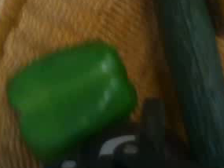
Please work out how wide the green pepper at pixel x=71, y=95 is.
7.6 cm.
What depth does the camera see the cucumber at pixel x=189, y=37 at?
32.6 cm.
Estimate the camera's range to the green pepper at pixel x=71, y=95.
30.7 cm.
